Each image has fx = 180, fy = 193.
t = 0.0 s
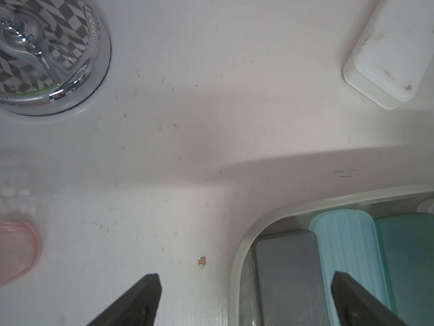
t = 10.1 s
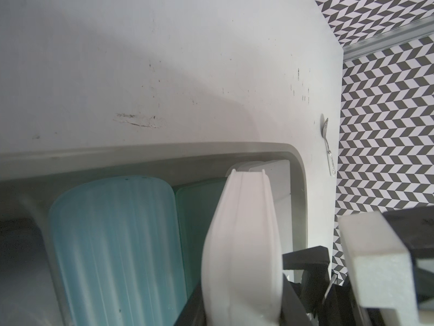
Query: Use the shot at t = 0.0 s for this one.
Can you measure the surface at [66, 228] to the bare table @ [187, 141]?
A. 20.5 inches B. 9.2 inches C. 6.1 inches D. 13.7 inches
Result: C.
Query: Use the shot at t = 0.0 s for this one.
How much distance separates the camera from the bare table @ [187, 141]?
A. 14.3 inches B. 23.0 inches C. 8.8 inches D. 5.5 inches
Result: C.
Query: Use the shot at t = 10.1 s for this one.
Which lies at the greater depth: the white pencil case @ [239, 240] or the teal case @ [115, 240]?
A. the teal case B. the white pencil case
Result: A.
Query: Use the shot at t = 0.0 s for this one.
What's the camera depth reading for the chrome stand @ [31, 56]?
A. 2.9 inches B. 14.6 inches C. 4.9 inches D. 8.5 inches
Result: D.
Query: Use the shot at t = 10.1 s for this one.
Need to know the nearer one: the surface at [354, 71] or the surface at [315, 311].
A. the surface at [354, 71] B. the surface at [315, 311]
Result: B.
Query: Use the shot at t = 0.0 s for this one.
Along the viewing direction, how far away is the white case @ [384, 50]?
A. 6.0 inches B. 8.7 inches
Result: B.
